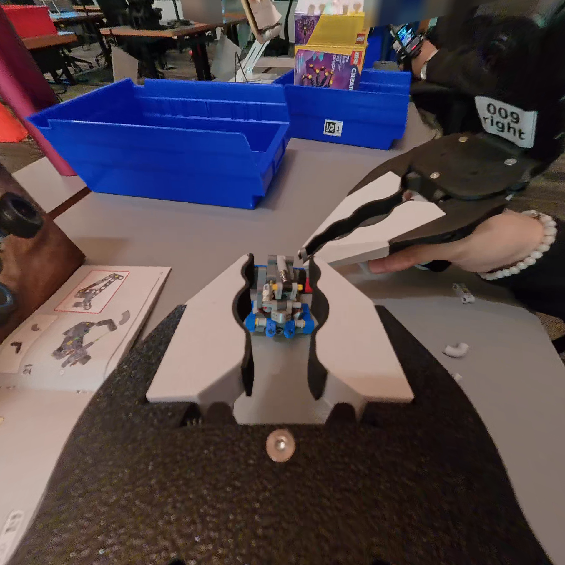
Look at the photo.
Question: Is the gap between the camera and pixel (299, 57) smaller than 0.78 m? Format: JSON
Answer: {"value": true}

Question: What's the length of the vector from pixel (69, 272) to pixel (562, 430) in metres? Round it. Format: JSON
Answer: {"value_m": 0.45}

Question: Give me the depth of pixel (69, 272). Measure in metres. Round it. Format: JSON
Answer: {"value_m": 0.25}

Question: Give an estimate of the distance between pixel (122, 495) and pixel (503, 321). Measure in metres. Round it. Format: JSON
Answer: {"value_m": 0.30}

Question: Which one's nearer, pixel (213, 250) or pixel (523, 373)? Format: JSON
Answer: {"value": "pixel (523, 373)"}

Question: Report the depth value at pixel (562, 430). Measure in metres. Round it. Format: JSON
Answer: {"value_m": 0.17}

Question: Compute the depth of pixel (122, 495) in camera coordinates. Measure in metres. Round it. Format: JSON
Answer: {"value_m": 0.04}

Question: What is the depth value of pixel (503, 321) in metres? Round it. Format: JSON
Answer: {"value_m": 0.22}

